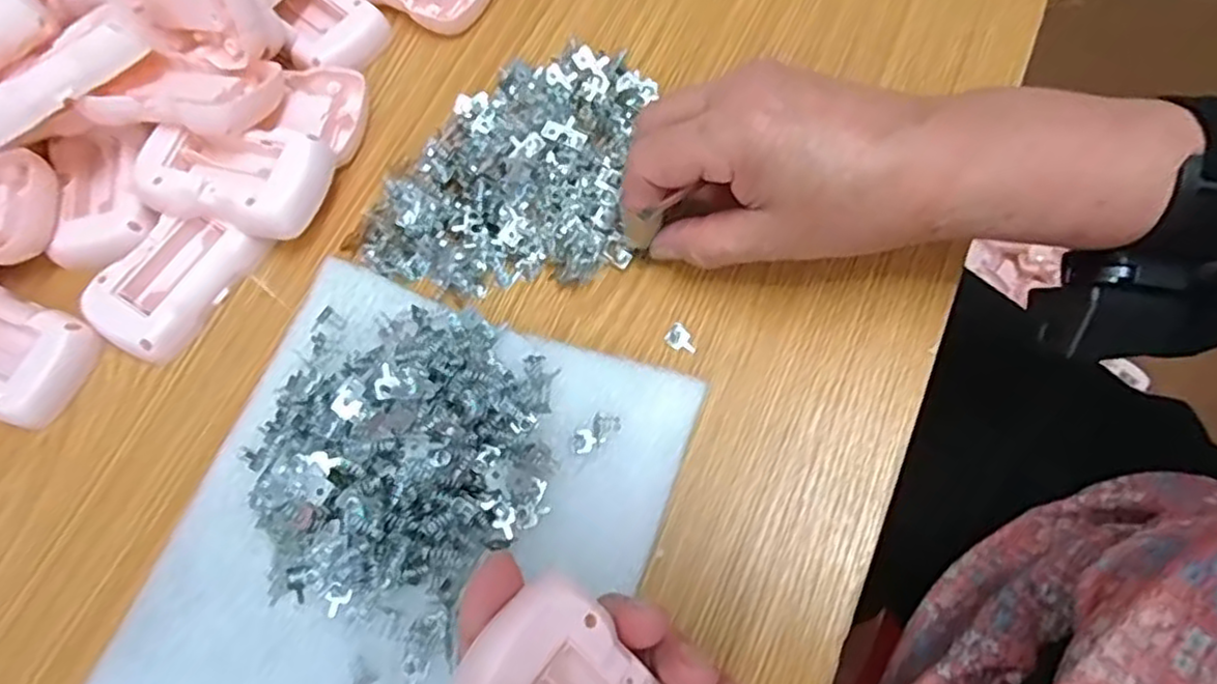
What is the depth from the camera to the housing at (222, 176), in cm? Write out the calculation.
Opposite edges: (139, 150), (325, 197)
True span across the line of sight ≈ 9.2 cm
Span in the image = √((325 - 139)² + (197 - 150)²) = 192 px
Focal length ≈ 710 px
Distance from the camera = focal length × true span / span in the image = 710 × 9.2 / 192 = 34.0 cm
